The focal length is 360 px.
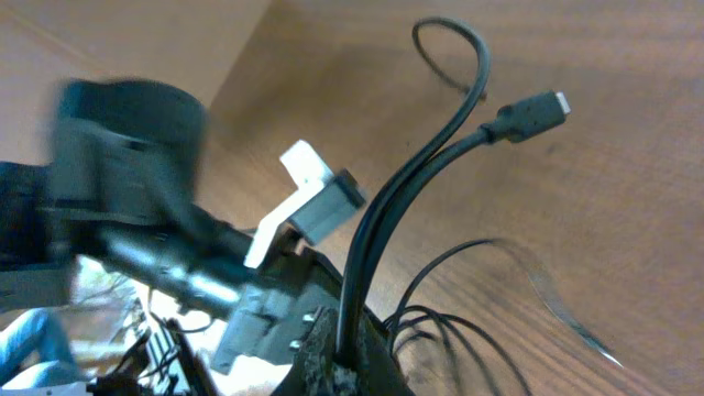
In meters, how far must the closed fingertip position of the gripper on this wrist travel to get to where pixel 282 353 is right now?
0.14

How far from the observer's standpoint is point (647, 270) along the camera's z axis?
274 millimetres

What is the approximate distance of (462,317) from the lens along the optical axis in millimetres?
345

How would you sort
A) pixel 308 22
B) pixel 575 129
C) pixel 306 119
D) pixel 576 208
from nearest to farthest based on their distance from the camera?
pixel 576 208
pixel 575 129
pixel 306 119
pixel 308 22

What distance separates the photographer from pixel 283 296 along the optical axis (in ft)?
0.65

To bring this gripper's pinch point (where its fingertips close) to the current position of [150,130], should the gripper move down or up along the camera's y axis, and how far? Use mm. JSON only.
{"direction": "up", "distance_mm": 67}

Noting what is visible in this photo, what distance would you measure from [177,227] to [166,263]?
0.076 ft

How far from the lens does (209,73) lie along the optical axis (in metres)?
0.86

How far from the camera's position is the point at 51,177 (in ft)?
0.57

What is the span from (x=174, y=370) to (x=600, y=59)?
0.69 m

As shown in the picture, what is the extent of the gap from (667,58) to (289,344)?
400 mm

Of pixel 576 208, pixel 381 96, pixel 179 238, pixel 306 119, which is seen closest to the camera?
pixel 179 238

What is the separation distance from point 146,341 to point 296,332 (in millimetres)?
584

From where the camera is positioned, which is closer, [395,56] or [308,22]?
[395,56]

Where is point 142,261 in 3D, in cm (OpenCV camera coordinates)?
(-12.2, 3.8, 21.0)

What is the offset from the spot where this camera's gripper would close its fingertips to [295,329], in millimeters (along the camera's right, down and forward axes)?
(-31, 43, 115)

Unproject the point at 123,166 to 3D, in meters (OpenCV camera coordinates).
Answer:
(-0.110, -0.015, 0.173)

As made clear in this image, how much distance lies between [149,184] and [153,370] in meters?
0.54

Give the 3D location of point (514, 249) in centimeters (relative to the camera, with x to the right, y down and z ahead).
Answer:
(15.8, 5.0, 33.9)

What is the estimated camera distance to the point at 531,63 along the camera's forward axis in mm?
400

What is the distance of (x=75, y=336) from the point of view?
60.17 inches

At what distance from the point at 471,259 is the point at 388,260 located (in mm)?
98

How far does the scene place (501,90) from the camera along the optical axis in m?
0.41

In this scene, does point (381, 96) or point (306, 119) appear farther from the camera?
point (306, 119)

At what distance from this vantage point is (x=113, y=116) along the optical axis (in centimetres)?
16.7

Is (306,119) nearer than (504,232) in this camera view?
No

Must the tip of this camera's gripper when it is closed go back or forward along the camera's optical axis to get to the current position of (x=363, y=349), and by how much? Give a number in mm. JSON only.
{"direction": "back", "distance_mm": 25}
